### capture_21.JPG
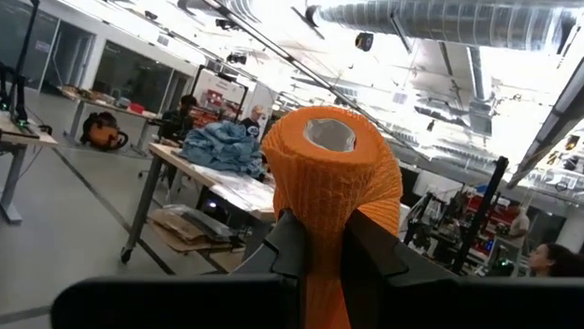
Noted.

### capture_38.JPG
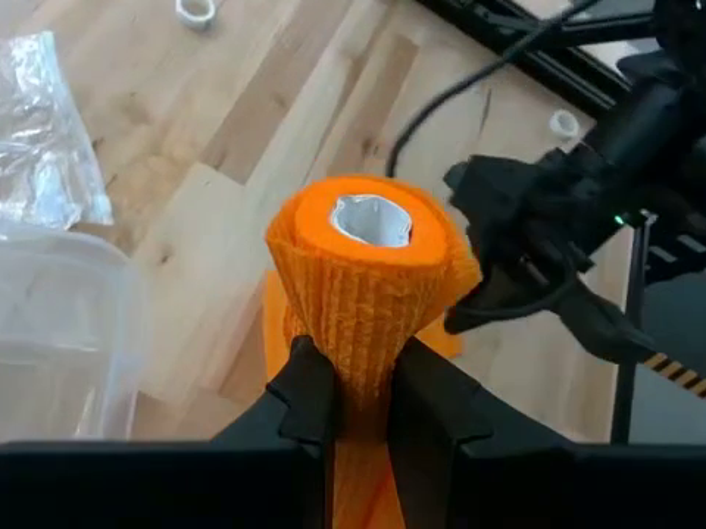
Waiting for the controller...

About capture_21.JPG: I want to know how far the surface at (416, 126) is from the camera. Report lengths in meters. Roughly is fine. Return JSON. {"result_m": 4.6}
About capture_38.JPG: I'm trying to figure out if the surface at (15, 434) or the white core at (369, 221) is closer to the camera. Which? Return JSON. {"result": "white core at (369, 221)"}
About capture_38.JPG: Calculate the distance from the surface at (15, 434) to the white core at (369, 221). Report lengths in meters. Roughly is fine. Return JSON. {"result_m": 0.3}
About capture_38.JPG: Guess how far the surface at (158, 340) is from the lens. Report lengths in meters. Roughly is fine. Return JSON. {"result_m": 0.3}
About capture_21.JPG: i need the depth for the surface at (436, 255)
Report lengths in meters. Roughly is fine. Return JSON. {"result_m": 2.7}
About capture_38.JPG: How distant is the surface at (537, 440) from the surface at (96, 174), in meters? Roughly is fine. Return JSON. {"result_m": 0.4}
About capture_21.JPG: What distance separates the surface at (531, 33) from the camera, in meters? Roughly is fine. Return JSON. {"result_m": 1.9}
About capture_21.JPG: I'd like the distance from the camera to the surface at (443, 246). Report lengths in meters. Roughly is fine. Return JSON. {"result_m": 2.7}
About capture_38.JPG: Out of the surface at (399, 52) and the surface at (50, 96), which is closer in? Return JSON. {"result": "surface at (50, 96)"}
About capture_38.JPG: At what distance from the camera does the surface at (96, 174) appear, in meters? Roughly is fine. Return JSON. {"result_m": 0.3}
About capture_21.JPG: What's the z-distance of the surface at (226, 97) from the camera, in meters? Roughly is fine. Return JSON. {"result_m": 3.1}
